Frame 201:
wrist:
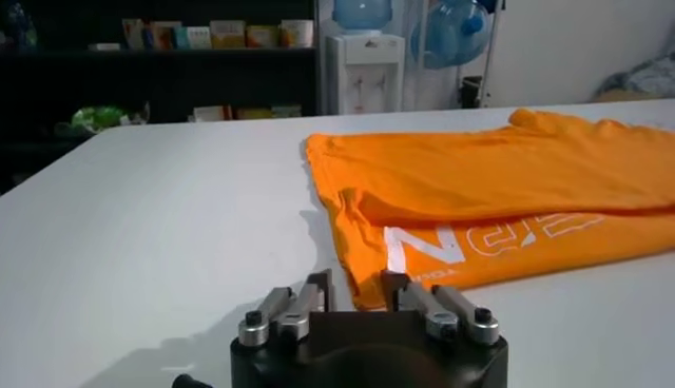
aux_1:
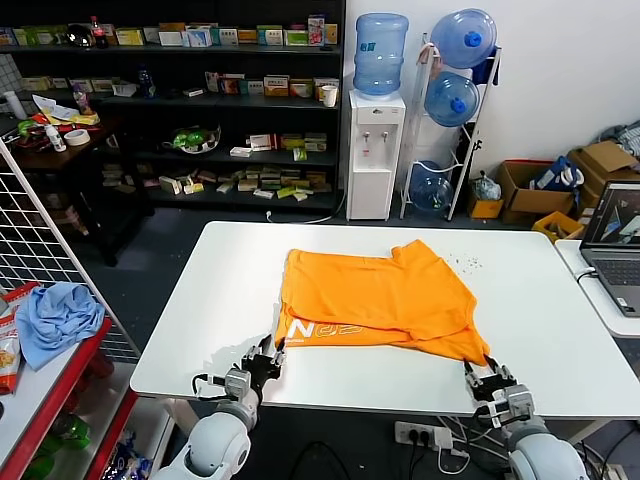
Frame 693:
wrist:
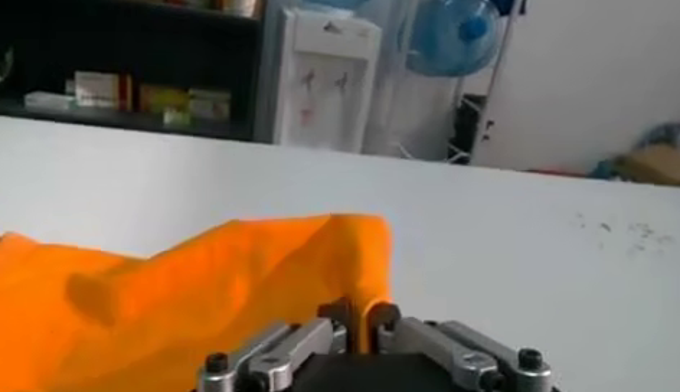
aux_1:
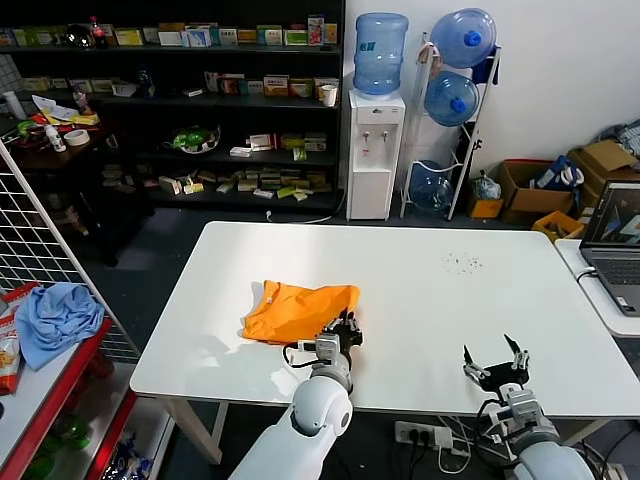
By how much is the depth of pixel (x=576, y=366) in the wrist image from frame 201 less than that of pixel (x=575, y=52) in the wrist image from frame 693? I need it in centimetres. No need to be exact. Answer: 179 centimetres
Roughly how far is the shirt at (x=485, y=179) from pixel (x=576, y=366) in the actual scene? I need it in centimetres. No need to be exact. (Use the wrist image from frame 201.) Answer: 23 centimetres
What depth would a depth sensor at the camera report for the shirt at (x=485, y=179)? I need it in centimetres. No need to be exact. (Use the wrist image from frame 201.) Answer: 39 centimetres
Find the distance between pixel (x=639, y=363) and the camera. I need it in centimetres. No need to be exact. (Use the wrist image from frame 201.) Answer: 18 centimetres
